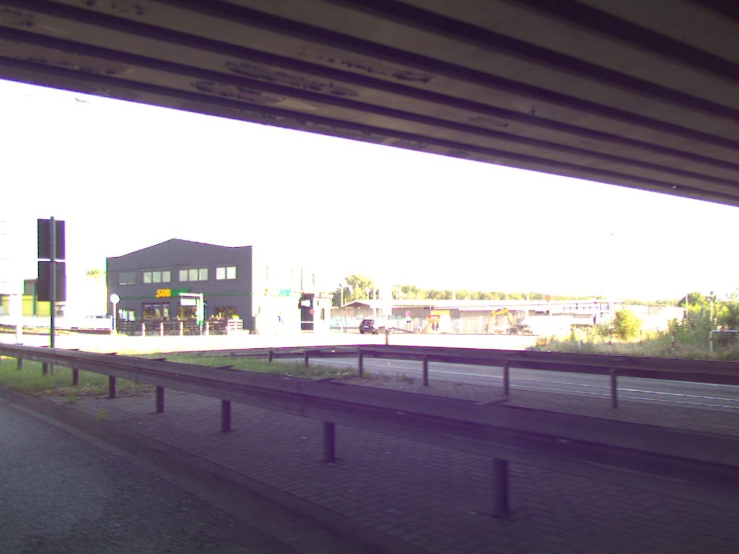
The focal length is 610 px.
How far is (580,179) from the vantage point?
51.6 feet

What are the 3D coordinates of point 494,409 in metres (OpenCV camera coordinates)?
(1.76, 1.81, 8.51)

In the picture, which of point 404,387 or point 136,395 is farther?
point 404,387

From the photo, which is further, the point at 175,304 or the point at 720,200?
the point at 175,304

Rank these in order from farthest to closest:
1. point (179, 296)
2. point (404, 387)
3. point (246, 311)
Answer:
1. point (179, 296)
2. point (246, 311)
3. point (404, 387)

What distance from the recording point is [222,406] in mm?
9045

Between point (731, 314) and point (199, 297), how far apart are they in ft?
125

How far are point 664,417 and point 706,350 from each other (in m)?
16.9

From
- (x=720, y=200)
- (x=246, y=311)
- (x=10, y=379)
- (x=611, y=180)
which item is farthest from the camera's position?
(x=246, y=311)

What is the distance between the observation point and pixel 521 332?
7272cm

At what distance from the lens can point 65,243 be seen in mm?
14402

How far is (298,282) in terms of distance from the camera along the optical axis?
191ft

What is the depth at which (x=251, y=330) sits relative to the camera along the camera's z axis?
51811 millimetres

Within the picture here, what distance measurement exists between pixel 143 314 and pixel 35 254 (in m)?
46.5

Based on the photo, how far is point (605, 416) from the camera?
316 inches

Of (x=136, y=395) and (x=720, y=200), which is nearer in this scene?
(x=136, y=395)

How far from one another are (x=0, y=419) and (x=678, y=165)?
47.7ft

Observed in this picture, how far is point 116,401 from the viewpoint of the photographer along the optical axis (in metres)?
9.83

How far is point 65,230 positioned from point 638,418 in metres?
12.8

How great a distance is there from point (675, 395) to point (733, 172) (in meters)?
6.34

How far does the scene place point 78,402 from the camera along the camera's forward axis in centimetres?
950

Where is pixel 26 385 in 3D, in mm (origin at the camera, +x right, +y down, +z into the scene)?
(-6445, 1997, 11697)

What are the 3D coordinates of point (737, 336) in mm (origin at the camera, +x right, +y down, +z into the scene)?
(15558, 2457, 25416)
